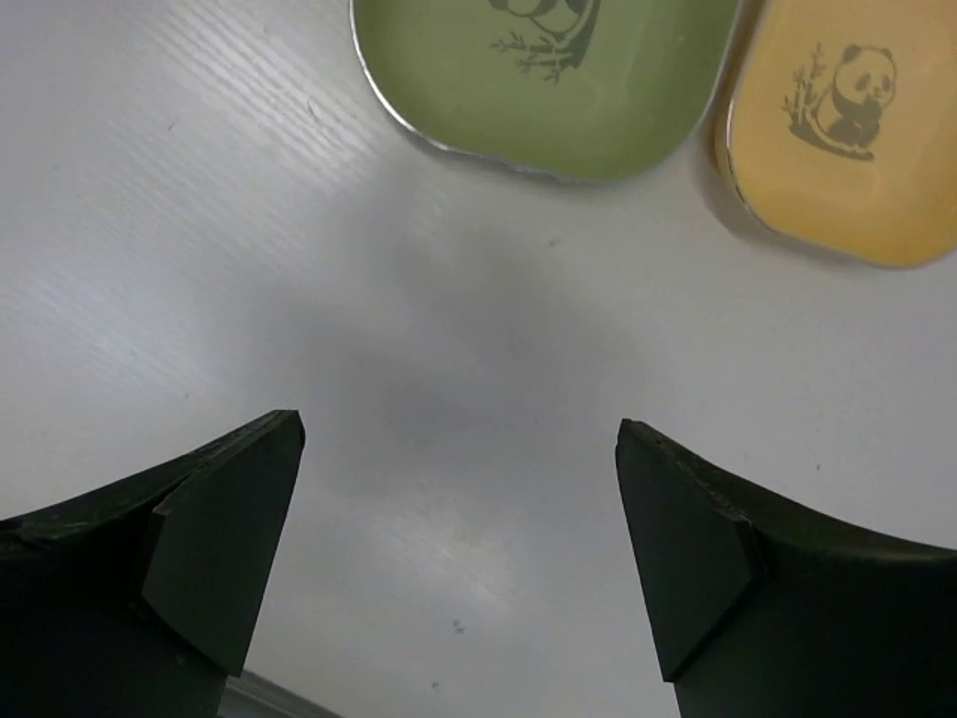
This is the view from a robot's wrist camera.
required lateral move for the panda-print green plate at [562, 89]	right
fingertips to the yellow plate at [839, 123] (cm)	25.4
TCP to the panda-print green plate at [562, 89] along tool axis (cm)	16.9
